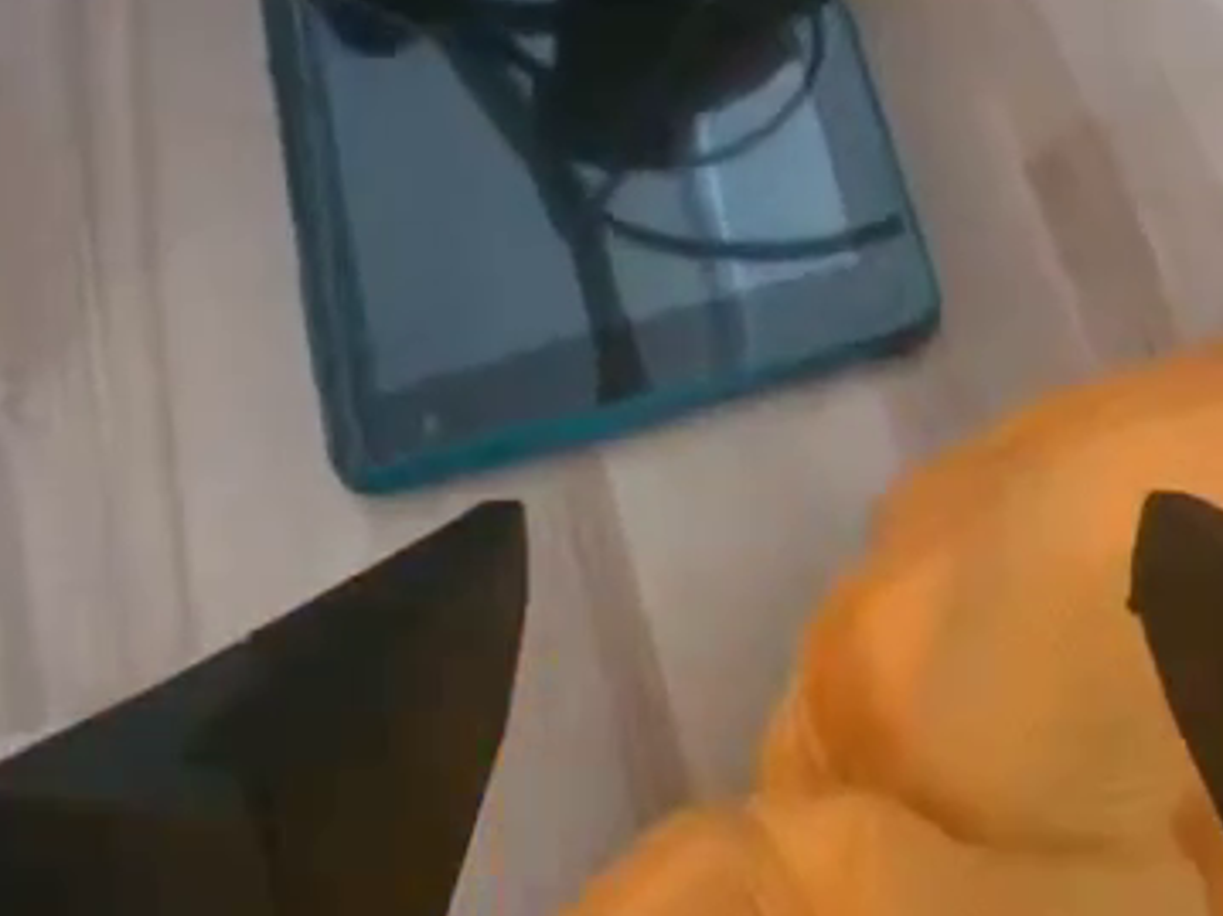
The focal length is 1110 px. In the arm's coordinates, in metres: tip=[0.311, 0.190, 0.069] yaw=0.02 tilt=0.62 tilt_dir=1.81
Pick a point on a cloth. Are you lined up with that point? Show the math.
Cloth: pixel (1023, 624)
Spot straight below the gripper: (868, 571)
Gap right in the image ≈ 0.019 m
Gap up in the image ≈ -0.008 m
Image right, in the arm's axes = (cos(yaw), sin(yaw)) = (cos(0.02), sin(0.02)) = (1.000, 0.020)
Image up, in the arm's axes = (-sin(yaw), cos(yaw)) = (-0.020, 1.000)
Move = gap right × image right + gap up × image up = 0.019 × (1.000, 0.020) + (-0.008) × (-0.020, 1.000) = (0.019, -0.008) m
Target = tip + move = (0.311, 0.190) + (0.019, -0.008) = (0.330, 0.182) m
Distance to move = √(0.019² + (-0.008)²) = 0.021 m
Lined up (within 0.02 m)? 0.021 ≥ 0.02, so no
